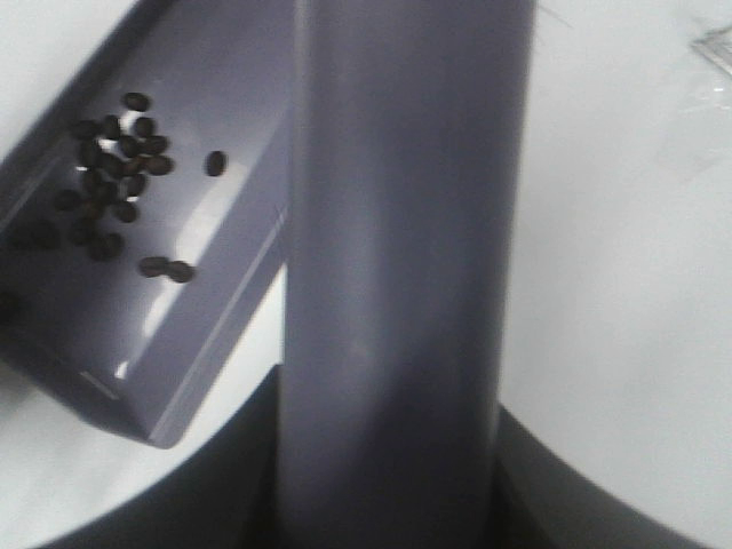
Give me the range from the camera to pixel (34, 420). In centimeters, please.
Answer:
approx. 24.0 cm
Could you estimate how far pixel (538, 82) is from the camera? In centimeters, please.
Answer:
approx. 23.6 cm
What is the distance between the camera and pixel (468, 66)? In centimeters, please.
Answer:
approx. 7.3 cm
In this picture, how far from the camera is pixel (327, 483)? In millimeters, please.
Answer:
approx. 80 mm
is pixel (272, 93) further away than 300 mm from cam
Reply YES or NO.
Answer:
NO
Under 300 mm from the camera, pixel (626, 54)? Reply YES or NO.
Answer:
YES
